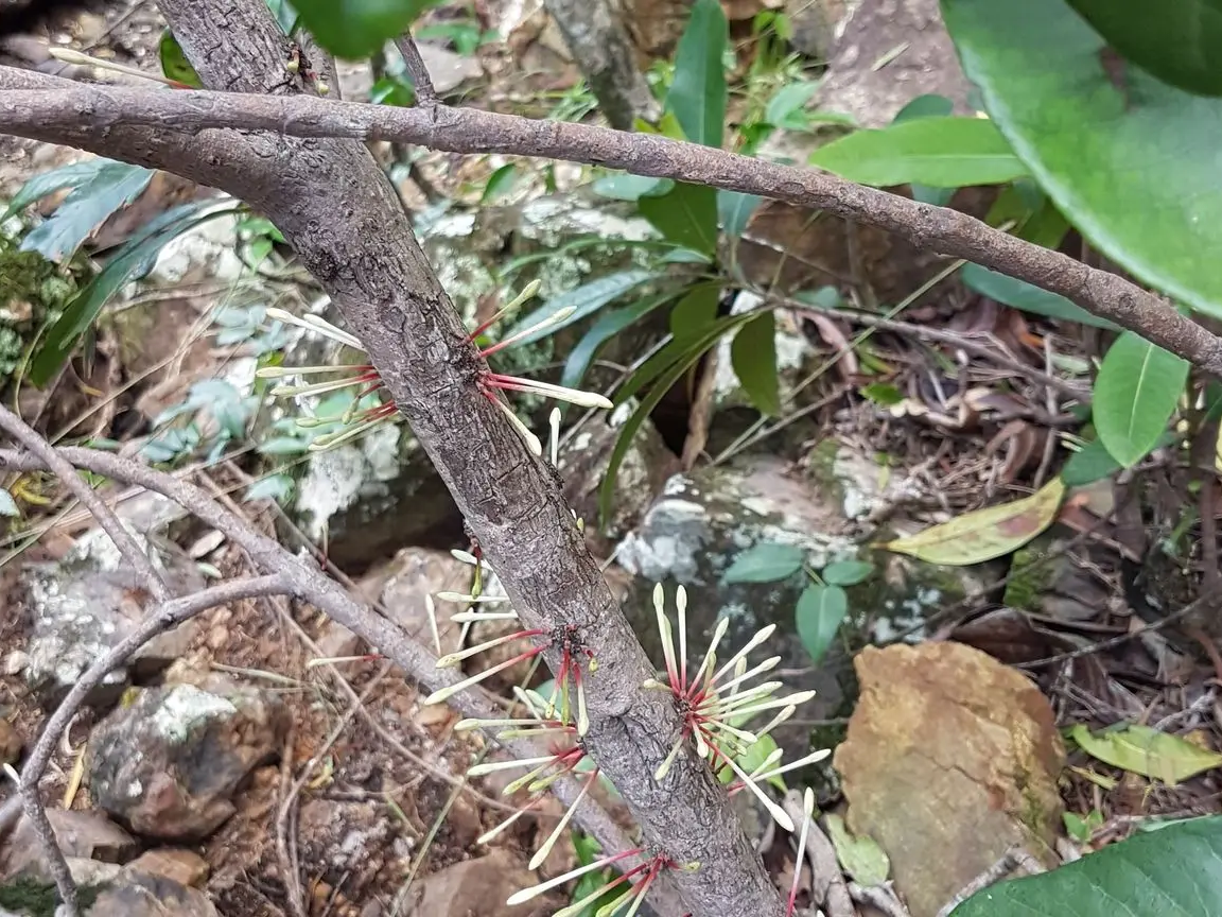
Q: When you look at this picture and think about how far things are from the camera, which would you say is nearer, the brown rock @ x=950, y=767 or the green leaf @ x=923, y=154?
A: the green leaf
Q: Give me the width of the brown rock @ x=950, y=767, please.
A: 0.15 m
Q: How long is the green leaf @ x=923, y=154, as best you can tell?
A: 0.11 m
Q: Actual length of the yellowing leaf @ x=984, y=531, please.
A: 0.13 m
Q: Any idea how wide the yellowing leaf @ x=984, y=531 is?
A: 0.04 m
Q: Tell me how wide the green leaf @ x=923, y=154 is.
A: 0.03 m
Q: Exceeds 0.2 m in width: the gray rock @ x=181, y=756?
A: nope
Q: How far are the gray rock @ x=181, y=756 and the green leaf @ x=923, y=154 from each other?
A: 0.61 m
